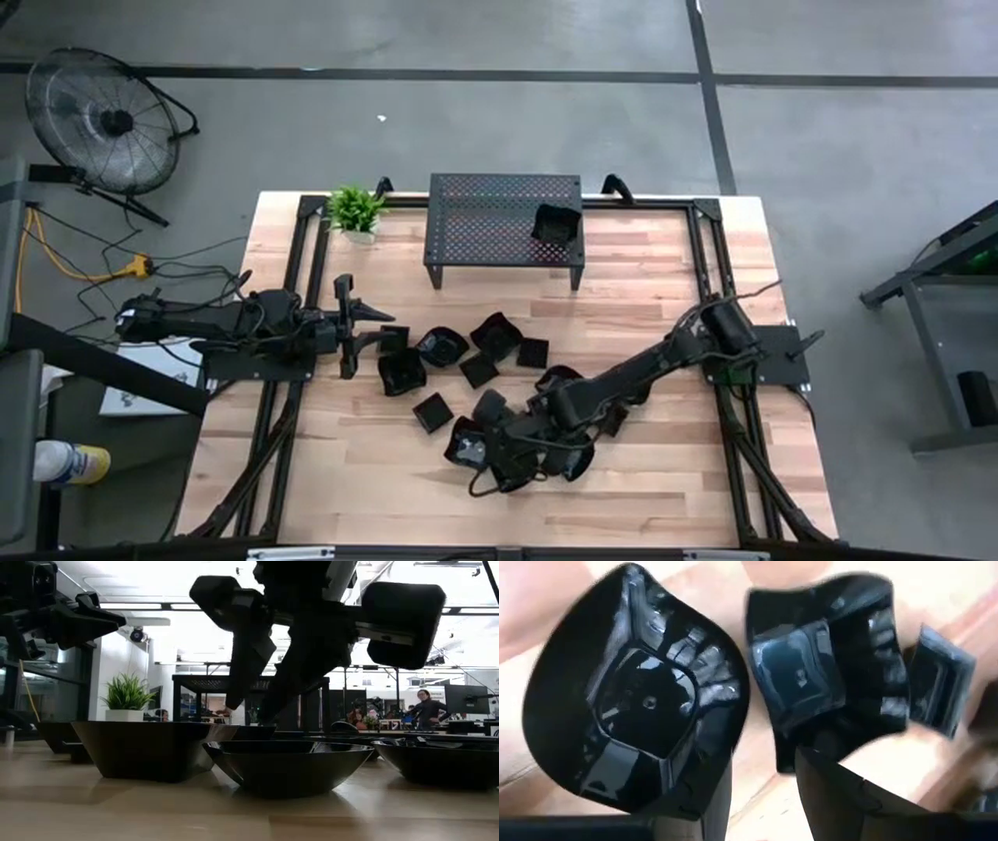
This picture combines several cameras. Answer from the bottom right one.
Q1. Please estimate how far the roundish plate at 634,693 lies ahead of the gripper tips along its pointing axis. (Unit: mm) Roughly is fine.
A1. Approx. 9 millimeters.

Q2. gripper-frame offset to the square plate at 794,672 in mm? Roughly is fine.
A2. 12 millimeters to the right, 30 millimeters up, 19 millimeters forward.

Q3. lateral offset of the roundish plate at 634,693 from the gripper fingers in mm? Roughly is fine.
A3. 55 millimeters to the left.

